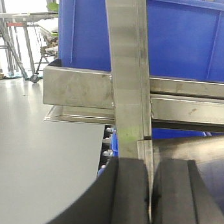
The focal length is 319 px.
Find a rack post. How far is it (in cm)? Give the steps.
Pixel: (127, 66)
Edges: (111, 73), (148, 71)
Span in pixels = sqrt((148 - 111)^2 + (73 - 71)^2) = 37 px
Actual span: about 6.0 cm
Depth = focal length * actual span / span in pixels = 319 * 6.0 / 37 = 51.7 cm
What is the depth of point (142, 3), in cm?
48.3
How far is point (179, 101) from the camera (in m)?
0.548
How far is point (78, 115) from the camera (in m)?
0.593
